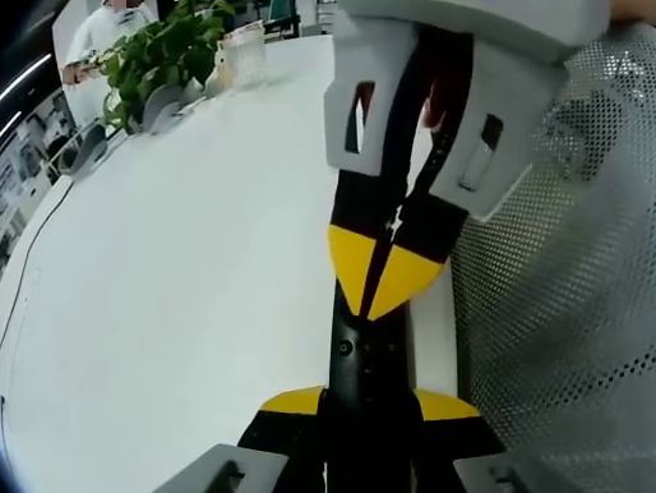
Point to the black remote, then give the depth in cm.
(366, 425), 9.8 centimeters
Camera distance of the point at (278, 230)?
20.4 centimeters
